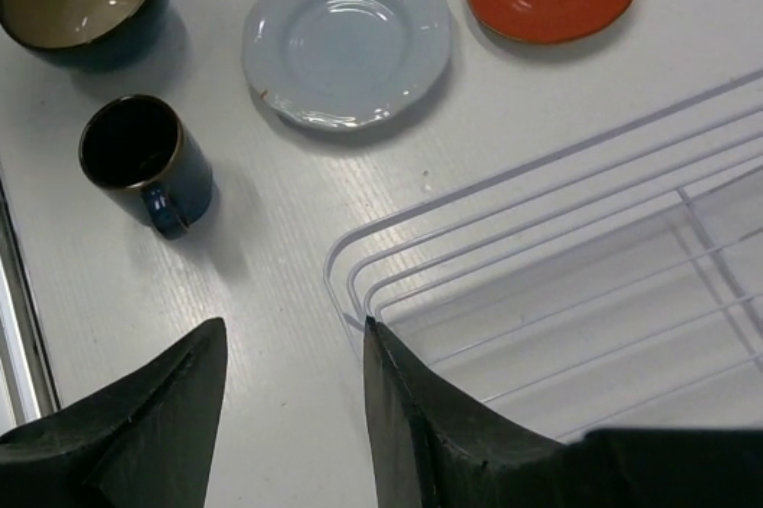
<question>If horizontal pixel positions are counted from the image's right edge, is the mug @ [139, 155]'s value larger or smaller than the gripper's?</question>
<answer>larger</answer>
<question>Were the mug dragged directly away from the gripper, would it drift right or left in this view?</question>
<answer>left</answer>
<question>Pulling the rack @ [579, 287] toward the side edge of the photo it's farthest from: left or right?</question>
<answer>left</answer>
